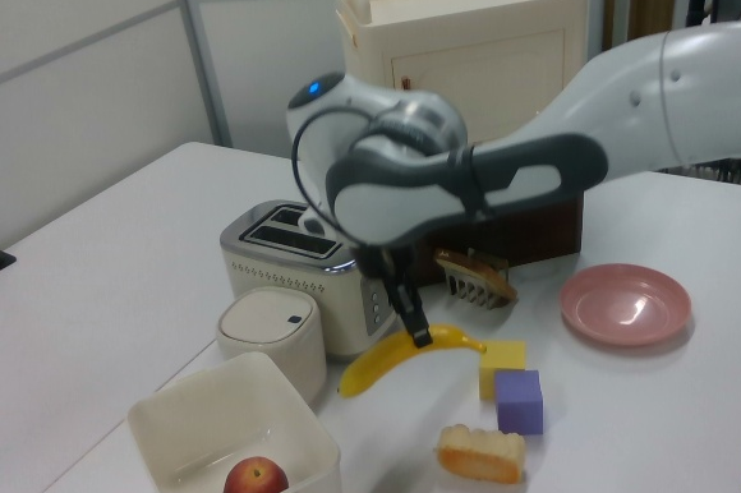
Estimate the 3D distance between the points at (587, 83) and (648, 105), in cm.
5.5
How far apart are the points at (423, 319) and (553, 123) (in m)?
0.34
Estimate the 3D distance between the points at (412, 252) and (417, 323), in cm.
8.4
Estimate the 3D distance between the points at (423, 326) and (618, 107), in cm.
39.7
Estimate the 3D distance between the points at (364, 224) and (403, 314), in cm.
20.9
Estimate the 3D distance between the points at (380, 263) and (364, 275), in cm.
3.4
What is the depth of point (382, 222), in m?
0.69
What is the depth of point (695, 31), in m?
0.61
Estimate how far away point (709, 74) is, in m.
0.59
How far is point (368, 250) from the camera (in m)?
0.87
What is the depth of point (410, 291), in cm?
89.4
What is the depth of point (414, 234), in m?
0.71
